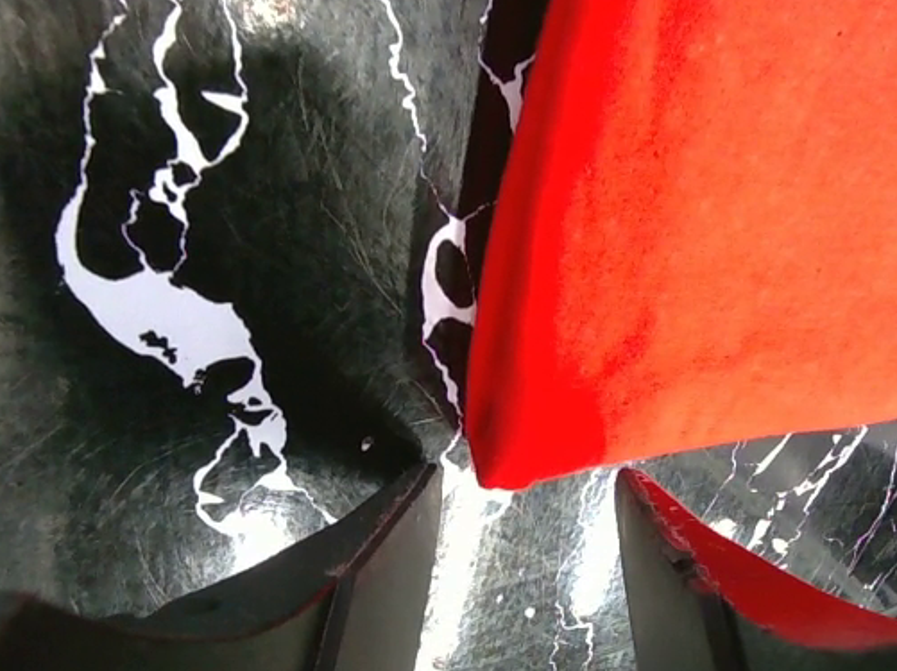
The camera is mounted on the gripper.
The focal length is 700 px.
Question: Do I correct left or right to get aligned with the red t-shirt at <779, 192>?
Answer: right

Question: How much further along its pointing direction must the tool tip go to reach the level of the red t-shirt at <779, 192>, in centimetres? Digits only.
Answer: 4.1

